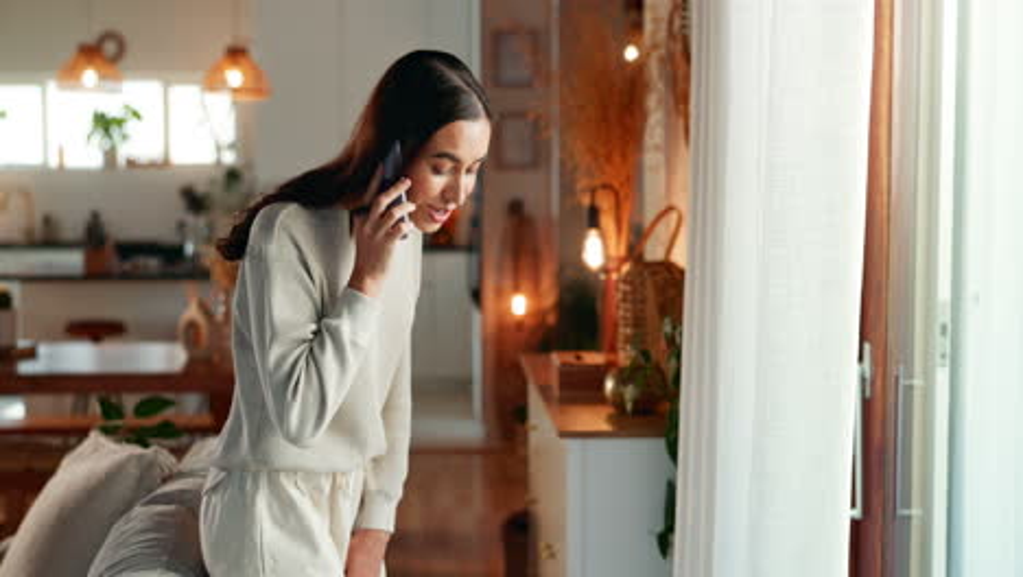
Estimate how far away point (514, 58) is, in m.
6.539
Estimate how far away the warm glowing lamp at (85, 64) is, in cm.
673.4
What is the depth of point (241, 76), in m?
6.211
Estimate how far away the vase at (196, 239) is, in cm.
1003.9
